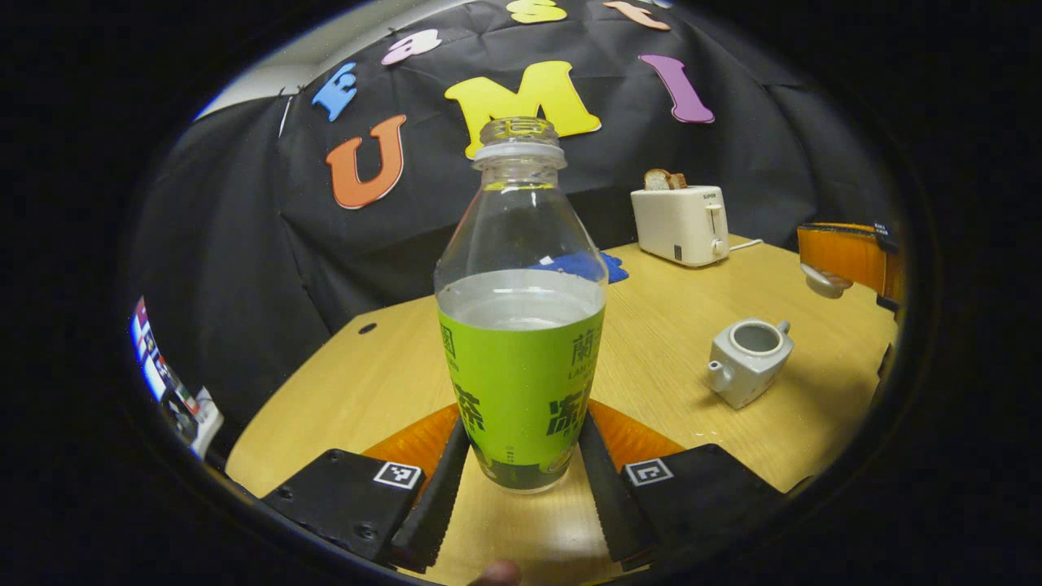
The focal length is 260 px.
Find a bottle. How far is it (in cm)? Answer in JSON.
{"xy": [523, 271], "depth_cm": 7.4}
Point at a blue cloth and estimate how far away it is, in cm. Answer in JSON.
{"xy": [573, 263], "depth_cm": 7.7}
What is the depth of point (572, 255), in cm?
7.8
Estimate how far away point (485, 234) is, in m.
0.077
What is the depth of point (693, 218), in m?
0.335
